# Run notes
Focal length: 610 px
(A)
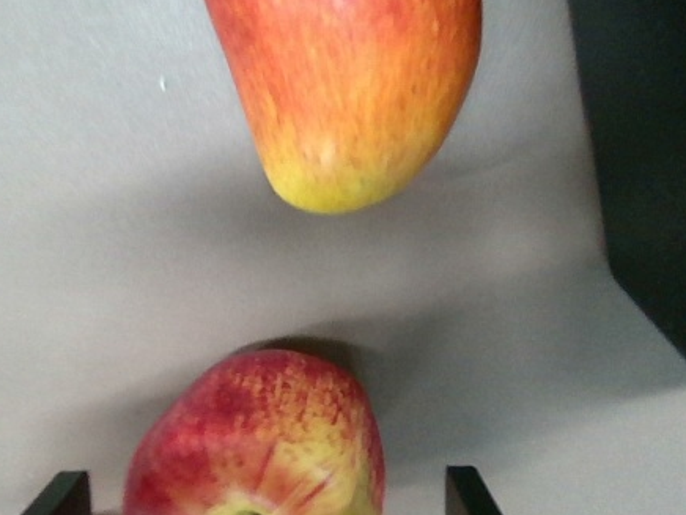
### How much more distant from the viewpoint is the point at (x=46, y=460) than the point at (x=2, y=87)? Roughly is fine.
0.04 m, approximately.

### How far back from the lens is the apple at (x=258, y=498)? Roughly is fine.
Estimated at 0.15 m.

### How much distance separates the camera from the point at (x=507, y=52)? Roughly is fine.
Maybe 0.17 m.

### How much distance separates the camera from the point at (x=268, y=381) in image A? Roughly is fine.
I'd say 0.16 m.

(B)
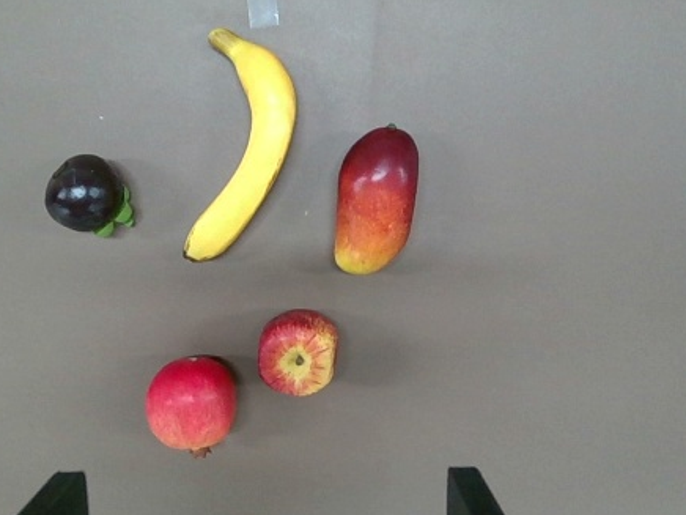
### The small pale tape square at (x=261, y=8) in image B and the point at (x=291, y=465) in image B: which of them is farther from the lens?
Farther: the point at (x=291, y=465) in image B

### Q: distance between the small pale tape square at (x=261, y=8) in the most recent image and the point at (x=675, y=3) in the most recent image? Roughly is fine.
Best guess: 0.34 m.

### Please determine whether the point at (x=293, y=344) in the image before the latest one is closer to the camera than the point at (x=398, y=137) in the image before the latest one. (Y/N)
N

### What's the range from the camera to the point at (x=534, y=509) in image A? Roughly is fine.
The depth is 0.22 m.

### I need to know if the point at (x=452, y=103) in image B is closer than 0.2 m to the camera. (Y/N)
N

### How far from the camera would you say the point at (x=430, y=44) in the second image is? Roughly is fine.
0.50 m or so.

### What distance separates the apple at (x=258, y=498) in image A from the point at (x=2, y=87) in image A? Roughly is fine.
My estimate is 0.14 m.

